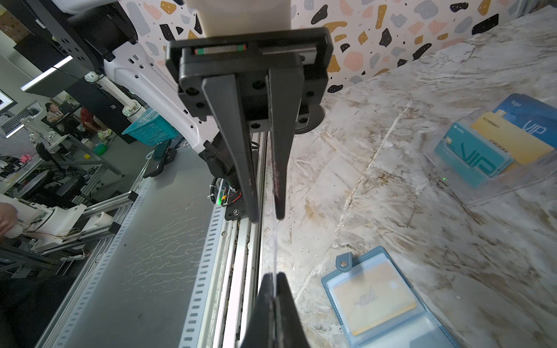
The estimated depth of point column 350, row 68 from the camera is 24 in.
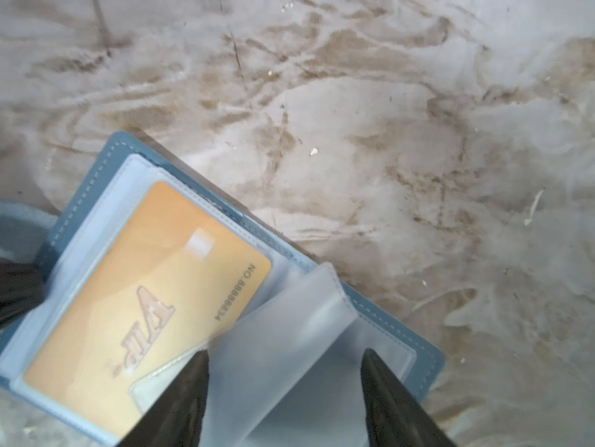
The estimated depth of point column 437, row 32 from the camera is 5 in.
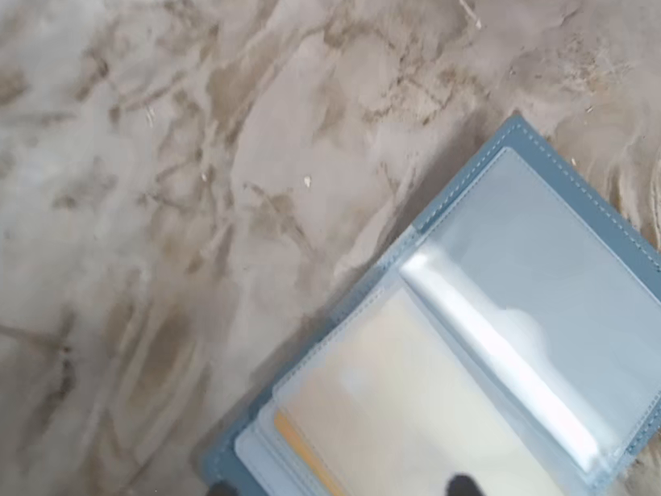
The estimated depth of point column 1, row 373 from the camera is 6 in.
